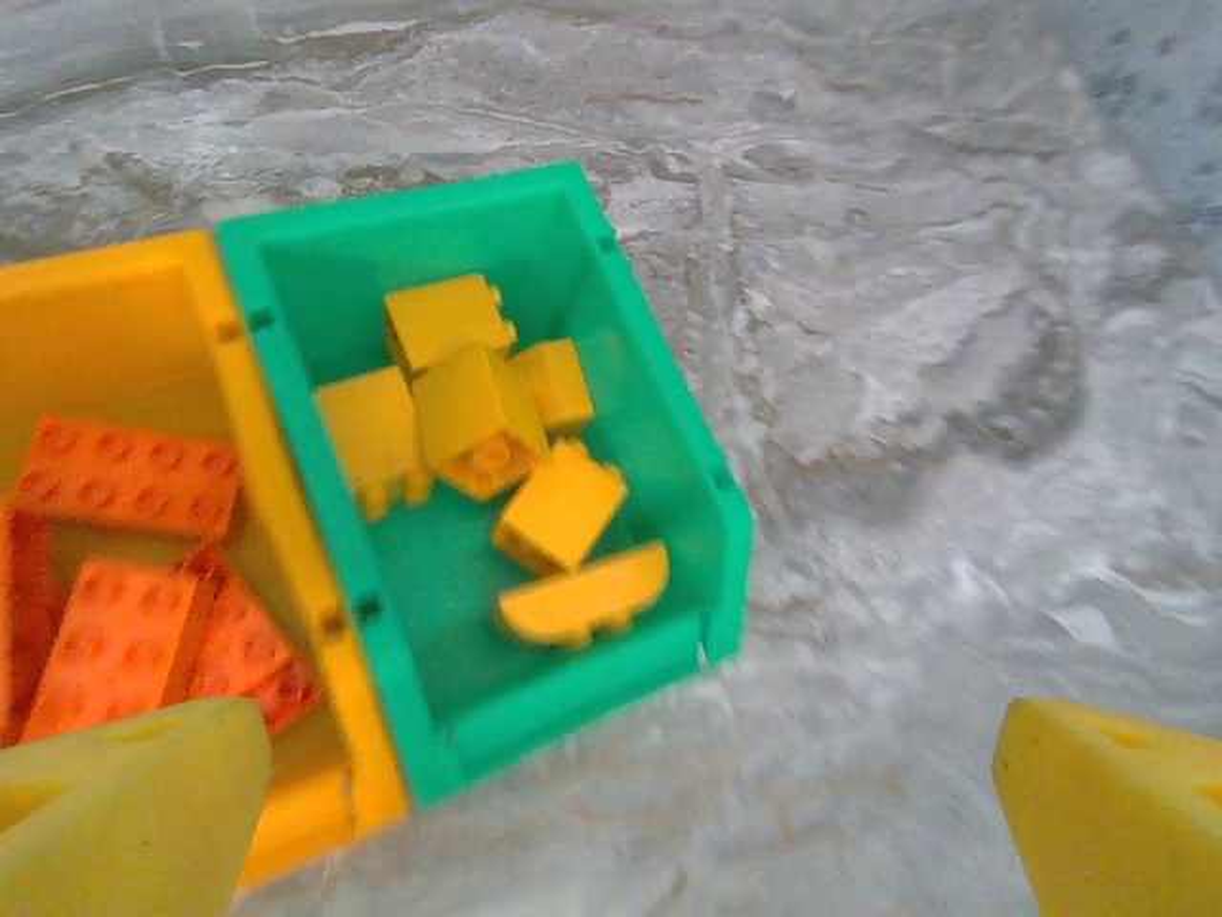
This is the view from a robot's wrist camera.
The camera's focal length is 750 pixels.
[INFO] range to the orange-yellow container located at [125, 333]: 22.5 cm
[INFO] the orange-red lego located at [86, 472] width across: 3.2 cm
[INFO] distance camera to the orange-red lego located at [86, 472]: 23.8 cm
